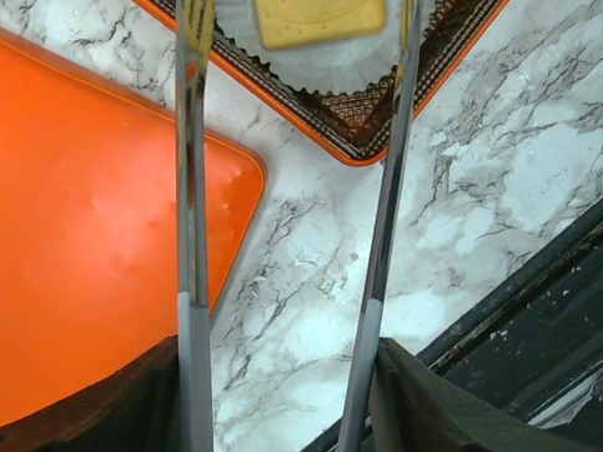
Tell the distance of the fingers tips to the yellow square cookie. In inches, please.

6.0 inches.

